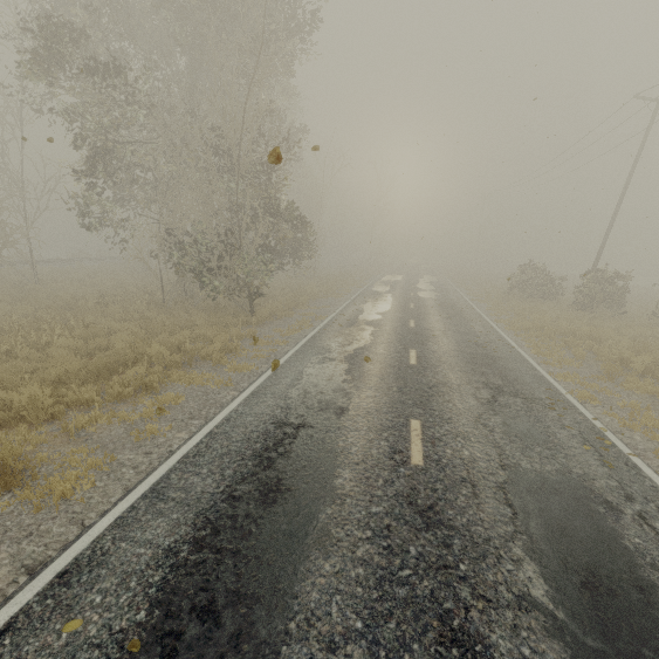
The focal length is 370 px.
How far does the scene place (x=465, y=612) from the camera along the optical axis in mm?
3214

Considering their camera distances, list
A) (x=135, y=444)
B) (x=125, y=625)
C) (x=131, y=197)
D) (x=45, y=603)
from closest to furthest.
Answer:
(x=125, y=625) < (x=45, y=603) < (x=135, y=444) < (x=131, y=197)

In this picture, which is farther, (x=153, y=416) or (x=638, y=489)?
(x=153, y=416)

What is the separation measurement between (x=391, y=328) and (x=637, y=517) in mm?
10453

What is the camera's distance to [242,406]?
7502 millimetres

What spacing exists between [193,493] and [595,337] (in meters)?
15.5

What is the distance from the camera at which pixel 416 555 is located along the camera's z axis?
3823 mm

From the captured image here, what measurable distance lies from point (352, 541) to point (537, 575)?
1894 millimetres

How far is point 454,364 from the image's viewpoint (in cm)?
1037

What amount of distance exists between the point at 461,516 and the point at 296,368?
20.0 feet

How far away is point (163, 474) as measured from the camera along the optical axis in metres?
5.27

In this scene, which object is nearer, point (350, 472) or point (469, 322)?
point (350, 472)

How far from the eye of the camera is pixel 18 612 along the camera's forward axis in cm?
326

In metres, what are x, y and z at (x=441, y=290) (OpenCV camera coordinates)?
(8.55, -2.85, 28.33)

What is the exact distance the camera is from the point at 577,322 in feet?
55.8

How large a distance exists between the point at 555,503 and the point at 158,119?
17.8 m

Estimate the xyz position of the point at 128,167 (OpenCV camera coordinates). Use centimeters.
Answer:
(-795, -634, 1533)

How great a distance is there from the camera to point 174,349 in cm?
1145

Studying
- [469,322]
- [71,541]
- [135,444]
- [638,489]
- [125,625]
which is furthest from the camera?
[469,322]

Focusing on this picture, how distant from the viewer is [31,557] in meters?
4.00

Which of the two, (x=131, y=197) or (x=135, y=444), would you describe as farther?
(x=131, y=197)

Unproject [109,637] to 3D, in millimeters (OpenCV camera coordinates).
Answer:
(-1806, 2538, 3015)
